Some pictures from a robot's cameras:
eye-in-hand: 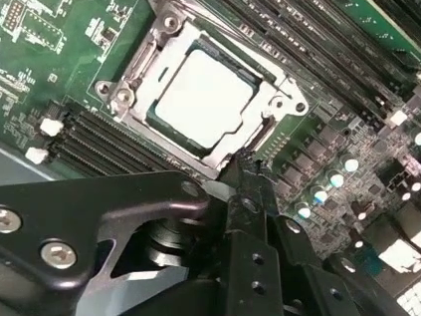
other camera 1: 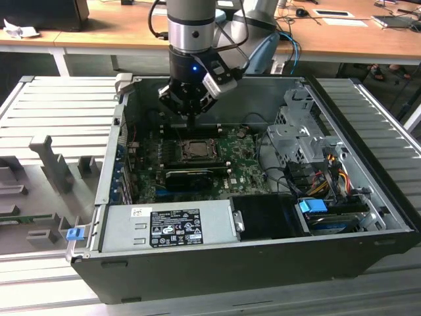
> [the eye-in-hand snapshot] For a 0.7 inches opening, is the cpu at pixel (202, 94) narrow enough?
no
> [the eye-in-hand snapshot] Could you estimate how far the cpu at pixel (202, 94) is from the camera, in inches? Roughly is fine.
Around 8 inches.
